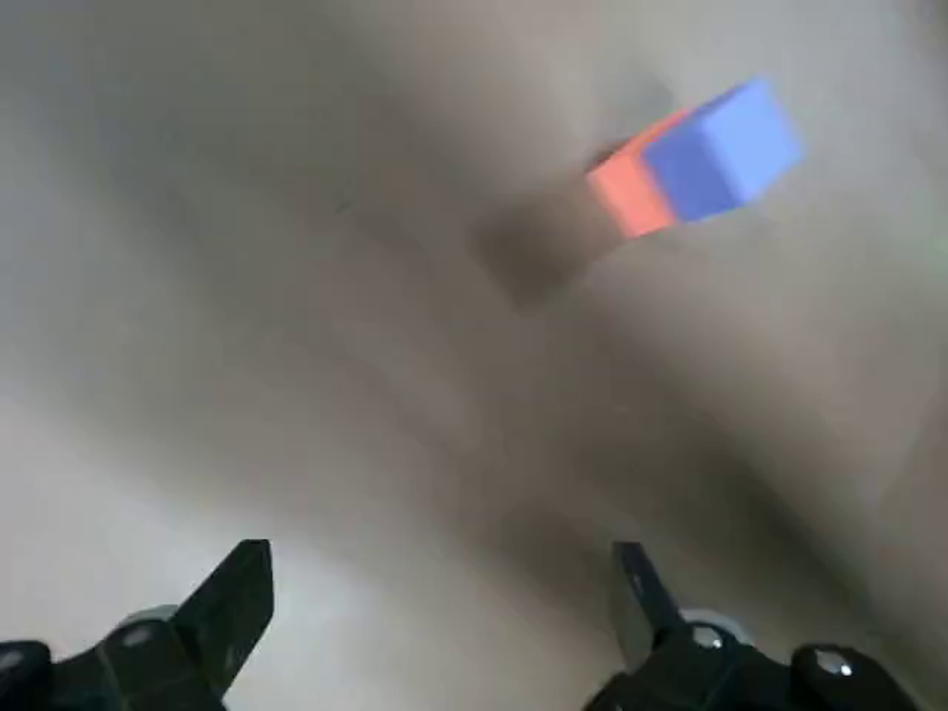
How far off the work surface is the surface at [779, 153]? 120 millimetres
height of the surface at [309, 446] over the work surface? 0 millimetres
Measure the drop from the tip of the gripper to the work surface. 244 millimetres
